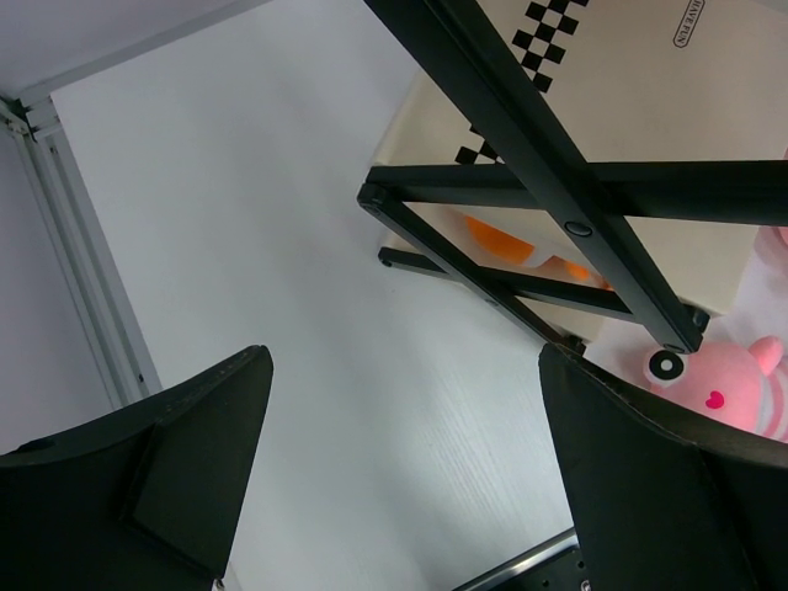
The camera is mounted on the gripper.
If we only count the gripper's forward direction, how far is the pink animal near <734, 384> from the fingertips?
13.4 centimetres.

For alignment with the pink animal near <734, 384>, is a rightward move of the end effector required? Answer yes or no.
Yes.

